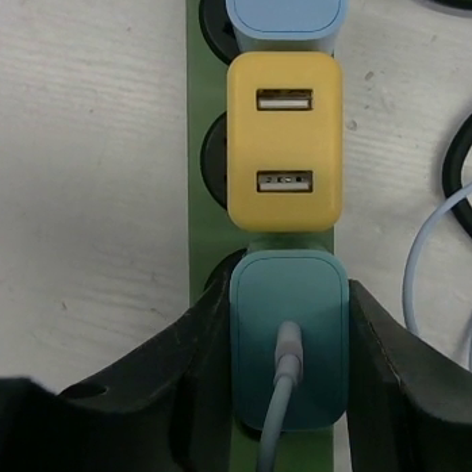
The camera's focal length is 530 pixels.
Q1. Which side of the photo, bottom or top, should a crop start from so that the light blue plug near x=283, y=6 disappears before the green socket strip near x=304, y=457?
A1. top

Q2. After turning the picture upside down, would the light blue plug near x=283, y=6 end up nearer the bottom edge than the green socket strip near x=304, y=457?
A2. yes

